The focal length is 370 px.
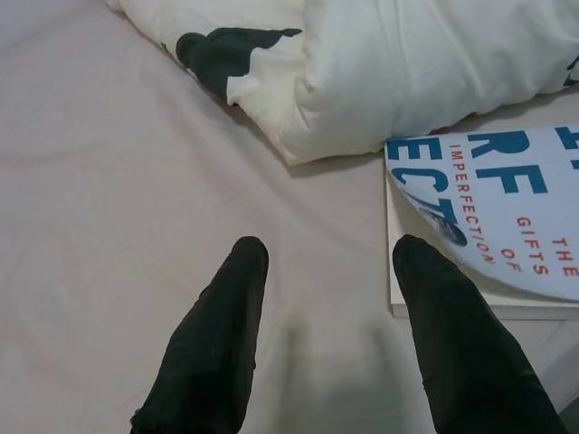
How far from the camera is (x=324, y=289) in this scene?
255mm

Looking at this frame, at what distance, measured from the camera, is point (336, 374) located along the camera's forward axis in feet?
0.739

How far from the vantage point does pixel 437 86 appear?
25.4 cm

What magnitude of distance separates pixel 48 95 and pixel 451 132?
0.540m

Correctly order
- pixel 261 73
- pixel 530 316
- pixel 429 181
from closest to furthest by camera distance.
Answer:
pixel 530 316 → pixel 429 181 → pixel 261 73

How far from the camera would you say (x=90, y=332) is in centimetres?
28.7

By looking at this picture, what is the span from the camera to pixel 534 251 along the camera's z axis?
0.686 feet

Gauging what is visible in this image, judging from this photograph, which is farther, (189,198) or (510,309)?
(189,198)

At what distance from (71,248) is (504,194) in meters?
0.360

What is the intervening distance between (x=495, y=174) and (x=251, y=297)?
0.744ft

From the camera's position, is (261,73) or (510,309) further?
(261,73)

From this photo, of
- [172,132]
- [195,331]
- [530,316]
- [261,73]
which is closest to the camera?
[195,331]

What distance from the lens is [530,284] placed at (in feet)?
0.650

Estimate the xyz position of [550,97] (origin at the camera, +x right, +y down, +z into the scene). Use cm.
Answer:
(20.0, -9.3, 28.4)

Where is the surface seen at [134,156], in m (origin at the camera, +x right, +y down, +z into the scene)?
(-0.168, -0.064, 0.390)

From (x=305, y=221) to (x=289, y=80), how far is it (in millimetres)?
119

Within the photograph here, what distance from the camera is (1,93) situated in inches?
22.54

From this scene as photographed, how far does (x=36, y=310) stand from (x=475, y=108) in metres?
0.390

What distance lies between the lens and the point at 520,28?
0.785ft

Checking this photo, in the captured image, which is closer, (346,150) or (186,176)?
(346,150)

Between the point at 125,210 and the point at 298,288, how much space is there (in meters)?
0.195

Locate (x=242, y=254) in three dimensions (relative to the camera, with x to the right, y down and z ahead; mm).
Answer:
(-13, 10, 94)

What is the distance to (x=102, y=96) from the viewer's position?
0.478 metres
